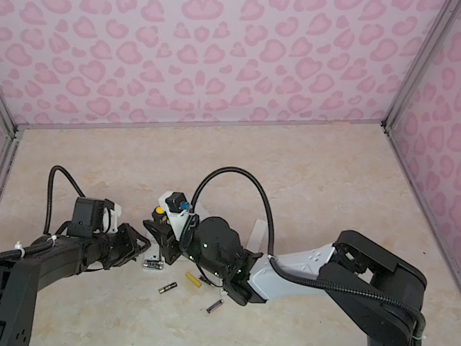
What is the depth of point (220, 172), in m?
0.734
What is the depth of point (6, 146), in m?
1.231
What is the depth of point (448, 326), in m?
0.858
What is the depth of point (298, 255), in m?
0.612
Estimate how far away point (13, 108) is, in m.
1.202
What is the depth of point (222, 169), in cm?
73.5
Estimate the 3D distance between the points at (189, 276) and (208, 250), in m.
0.250
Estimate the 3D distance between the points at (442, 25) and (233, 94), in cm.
54.7
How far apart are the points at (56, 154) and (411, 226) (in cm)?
98.6
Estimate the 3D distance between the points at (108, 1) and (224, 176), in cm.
54.0
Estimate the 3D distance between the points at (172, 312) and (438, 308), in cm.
58.7
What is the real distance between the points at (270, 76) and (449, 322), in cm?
72.5
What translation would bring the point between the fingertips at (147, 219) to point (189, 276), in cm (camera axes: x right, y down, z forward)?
9.1, 14.2, 6.1
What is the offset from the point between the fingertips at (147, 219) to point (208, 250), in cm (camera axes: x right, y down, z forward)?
12.0, 3.0, -16.0
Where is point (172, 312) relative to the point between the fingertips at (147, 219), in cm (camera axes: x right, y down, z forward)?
5.4, 20.6, 1.4
